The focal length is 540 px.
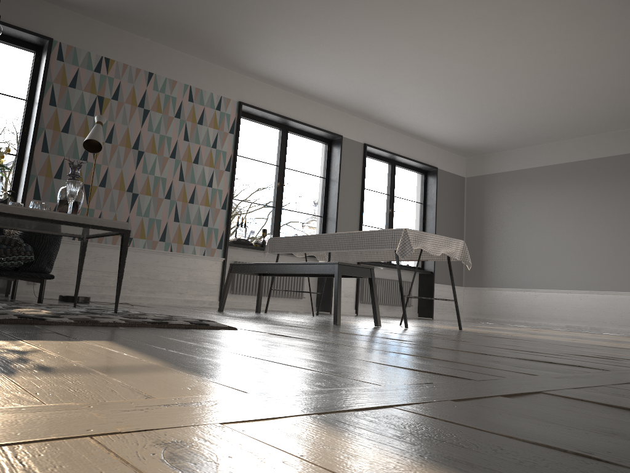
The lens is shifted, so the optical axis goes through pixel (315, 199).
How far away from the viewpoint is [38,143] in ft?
17.9

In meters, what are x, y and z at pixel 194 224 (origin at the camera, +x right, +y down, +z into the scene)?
(-1.43, 0.30, 6.48)

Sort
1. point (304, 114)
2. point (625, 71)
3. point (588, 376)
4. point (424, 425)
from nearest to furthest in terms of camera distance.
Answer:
point (424, 425), point (588, 376), point (625, 71), point (304, 114)

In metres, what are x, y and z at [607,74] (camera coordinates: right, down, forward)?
(3.42, -1.46, 6.36)

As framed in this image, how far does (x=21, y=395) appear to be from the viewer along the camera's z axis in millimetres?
758

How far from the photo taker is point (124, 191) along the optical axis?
19.6 feet

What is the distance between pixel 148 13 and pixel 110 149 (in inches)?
59.3

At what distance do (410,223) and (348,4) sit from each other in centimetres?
5251

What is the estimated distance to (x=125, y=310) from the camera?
3.44 m

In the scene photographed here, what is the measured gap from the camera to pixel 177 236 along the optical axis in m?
6.32

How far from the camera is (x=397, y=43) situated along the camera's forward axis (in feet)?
19.6

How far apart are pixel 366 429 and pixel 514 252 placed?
29.9ft

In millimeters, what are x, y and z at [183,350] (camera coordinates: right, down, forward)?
(-360, 415, 1491)

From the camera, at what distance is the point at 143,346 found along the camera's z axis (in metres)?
1.53

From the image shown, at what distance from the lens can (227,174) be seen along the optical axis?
22.5 ft

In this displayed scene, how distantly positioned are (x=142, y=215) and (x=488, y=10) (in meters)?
4.19

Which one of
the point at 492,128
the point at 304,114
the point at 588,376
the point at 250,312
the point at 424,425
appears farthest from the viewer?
the point at 492,128

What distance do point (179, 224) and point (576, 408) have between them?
5.73m

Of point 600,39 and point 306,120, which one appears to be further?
point 306,120

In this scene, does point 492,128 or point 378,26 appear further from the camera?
point 492,128

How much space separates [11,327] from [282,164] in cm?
600

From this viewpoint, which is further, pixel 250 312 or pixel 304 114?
pixel 304 114

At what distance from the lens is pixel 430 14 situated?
5.35 metres
